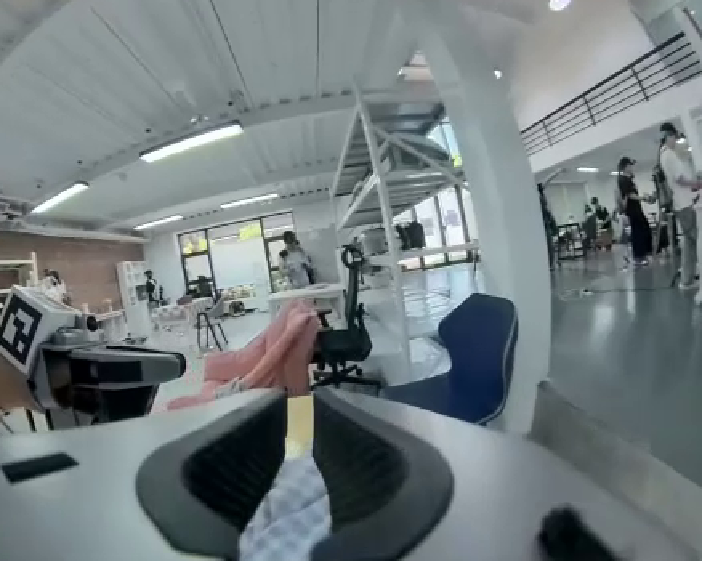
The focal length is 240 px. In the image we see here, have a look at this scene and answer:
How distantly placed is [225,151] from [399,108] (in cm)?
285.1

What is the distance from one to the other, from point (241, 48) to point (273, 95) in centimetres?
75.4

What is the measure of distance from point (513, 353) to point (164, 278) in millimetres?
5745

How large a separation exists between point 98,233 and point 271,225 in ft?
13.02

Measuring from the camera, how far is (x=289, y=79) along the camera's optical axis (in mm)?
1897

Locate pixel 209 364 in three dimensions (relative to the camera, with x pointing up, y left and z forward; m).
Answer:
(-0.529, 0.837, 1.250)

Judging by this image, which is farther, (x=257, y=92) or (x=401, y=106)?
(x=257, y=92)

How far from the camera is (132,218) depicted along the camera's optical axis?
3588mm

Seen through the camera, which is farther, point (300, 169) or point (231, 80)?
point (300, 169)

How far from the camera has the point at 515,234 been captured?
100.2 cm

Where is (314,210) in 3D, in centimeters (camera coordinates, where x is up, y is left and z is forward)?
(152.5, 75.6, 506.0)

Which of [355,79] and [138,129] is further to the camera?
[138,129]

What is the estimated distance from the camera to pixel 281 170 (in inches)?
162.22

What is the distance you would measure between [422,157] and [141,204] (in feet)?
17.35

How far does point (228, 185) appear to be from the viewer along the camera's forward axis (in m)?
3.96

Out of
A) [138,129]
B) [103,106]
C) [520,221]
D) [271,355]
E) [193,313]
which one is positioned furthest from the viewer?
[193,313]

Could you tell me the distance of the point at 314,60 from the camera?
1.73 meters

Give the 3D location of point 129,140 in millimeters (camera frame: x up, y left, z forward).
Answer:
(1691, 2558, 1805)

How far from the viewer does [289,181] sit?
14.189ft

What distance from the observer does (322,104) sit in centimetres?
234.3

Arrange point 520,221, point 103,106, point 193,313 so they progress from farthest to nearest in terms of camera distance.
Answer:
point 193,313 > point 103,106 > point 520,221

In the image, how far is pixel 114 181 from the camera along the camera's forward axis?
8.015ft

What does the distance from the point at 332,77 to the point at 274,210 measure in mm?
3224
